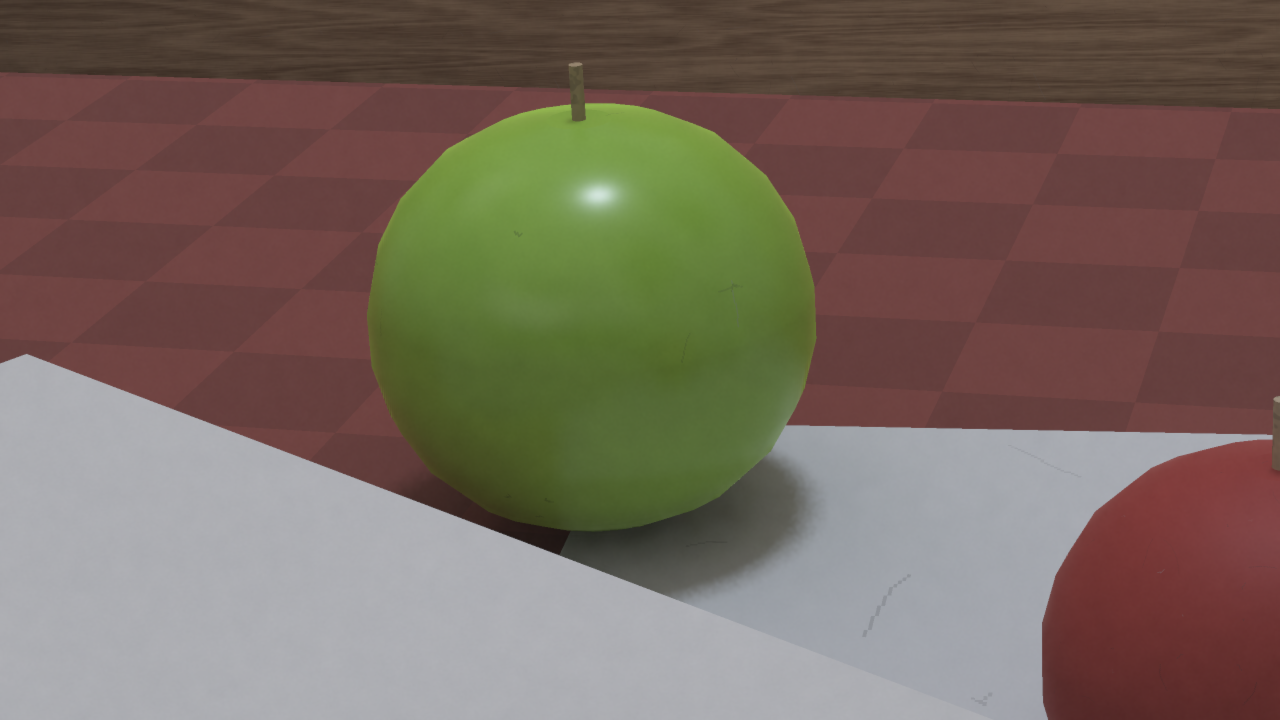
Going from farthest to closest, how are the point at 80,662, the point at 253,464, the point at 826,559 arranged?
the point at 826,559 → the point at 253,464 → the point at 80,662

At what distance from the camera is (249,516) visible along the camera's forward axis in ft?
1.431

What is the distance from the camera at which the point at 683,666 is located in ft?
1.263

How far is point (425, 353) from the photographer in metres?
0.518

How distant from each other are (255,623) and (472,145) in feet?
0.497

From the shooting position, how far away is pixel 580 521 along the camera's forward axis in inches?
20.87

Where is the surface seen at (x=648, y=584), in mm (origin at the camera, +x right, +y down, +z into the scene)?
(2, 40, 528)

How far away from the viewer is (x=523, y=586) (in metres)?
0.409

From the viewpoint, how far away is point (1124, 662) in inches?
15.82

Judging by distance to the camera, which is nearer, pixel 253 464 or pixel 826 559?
pixel 253 464

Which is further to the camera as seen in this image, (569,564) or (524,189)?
(524,189)

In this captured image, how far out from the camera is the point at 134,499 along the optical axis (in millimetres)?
444

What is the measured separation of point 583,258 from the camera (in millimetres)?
507

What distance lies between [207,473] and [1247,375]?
0.246 m

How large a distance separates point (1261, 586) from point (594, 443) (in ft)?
0.491

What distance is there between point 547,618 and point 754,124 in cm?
40.0

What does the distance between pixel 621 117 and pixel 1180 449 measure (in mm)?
128

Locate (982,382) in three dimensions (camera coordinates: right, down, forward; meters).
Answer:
(0.071, 0.005, 0.612)

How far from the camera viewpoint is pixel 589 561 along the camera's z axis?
1.765ft

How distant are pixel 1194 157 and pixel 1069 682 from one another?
35.0 cm

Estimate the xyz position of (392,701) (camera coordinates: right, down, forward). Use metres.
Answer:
(-0.032, 0.044, 0.380)

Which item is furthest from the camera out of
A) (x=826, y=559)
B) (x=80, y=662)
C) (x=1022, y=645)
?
(x=826, y=559)
